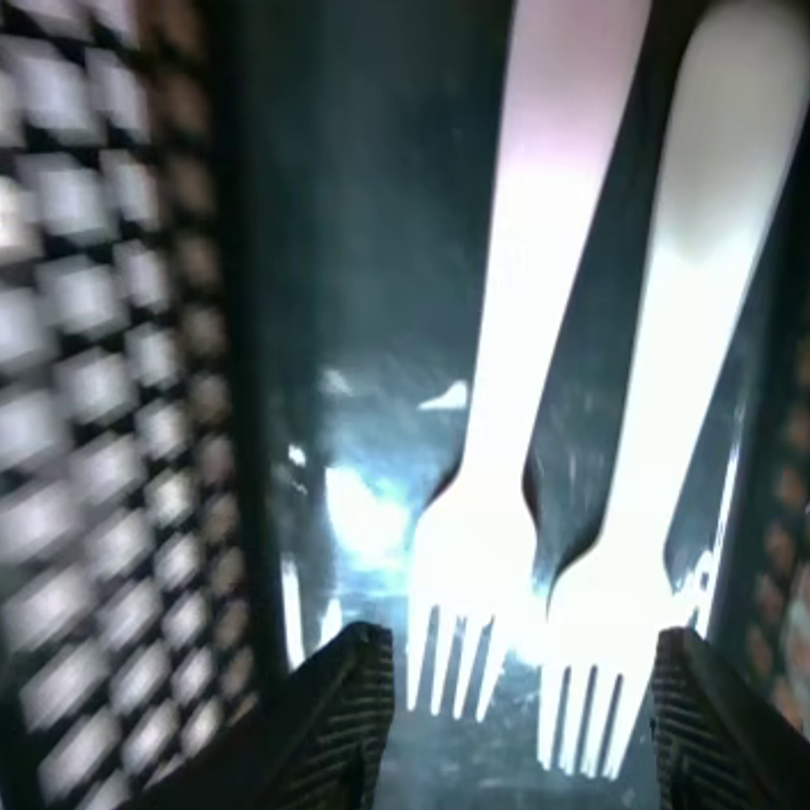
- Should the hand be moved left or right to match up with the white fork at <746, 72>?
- right
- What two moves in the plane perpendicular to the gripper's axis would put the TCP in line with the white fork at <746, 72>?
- 3.8 centimetres right and 7.1 centimetres up
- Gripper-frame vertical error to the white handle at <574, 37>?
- 7.6 centimetres up
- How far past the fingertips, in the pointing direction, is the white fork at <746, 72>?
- 6.5 centimetres
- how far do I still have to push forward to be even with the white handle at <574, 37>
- 7.0 centimetres
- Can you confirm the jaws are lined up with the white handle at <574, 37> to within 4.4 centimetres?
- nope
